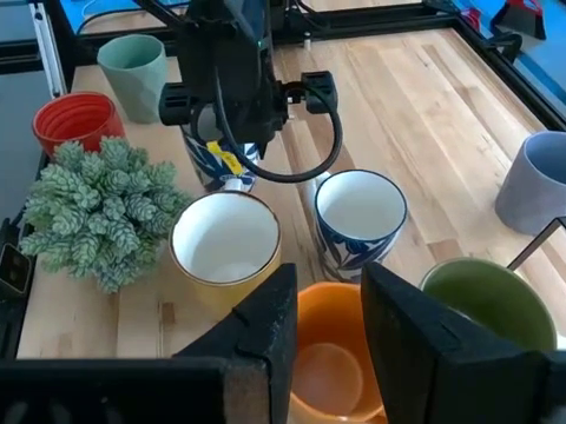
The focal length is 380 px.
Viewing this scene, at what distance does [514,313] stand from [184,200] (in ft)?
1.002

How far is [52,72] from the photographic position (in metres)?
0.607

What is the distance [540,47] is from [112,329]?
2.931m

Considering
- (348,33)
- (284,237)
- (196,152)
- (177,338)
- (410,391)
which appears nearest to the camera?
(410,391)

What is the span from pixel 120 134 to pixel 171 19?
0.299 m

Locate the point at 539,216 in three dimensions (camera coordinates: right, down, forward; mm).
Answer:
(294, 5, 427)

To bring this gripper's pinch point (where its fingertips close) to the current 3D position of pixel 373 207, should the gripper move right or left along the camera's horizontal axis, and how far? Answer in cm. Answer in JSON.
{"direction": "right", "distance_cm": 7.5}

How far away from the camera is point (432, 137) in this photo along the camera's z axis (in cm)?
56.8

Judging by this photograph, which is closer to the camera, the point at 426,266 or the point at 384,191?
the point at 384,191

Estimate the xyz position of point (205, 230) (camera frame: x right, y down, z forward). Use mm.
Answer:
(-70, 17, 352)

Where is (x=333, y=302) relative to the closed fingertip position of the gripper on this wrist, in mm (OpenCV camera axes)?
(23, 47, 169)

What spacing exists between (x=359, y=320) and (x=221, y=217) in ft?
0.503

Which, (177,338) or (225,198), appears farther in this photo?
(177,338)

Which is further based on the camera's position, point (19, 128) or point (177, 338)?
point (19, 128)

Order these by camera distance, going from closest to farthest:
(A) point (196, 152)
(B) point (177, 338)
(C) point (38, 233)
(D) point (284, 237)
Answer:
(C) point (38, 233) → (B) point (177, 338) → (A) point (196, 152) → (D) point (284, 237)

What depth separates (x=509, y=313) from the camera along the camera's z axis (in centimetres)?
29.0

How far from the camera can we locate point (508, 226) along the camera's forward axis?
46.8 centimetres

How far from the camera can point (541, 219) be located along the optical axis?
431mm

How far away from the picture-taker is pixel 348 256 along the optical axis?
1.150ft

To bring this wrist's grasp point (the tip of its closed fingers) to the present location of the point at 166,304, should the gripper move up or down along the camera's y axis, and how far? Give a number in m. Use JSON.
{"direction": "down", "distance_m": 0.079}

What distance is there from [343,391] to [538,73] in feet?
8.464

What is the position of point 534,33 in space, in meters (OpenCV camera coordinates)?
(1.650, -1.171, 2.441)

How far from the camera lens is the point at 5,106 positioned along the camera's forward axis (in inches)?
77.98

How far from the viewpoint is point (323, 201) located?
0.368 meters

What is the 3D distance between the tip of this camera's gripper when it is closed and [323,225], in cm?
23.3

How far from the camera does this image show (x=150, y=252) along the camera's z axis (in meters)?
0.344

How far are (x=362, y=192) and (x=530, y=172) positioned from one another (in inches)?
7.45
